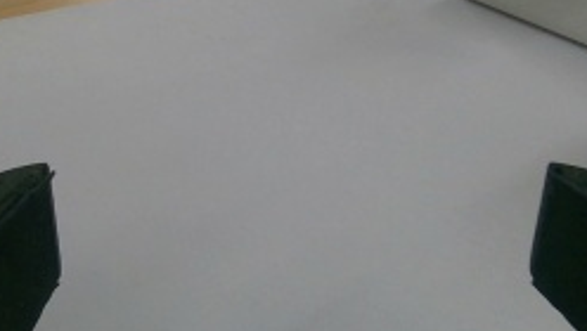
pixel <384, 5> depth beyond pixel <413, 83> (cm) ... 9.9
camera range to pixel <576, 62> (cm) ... 38.4
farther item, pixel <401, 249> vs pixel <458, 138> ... pixel <458, 138>
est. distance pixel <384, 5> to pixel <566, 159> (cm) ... 20.7
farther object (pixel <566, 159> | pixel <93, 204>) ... pixel <566, 159>
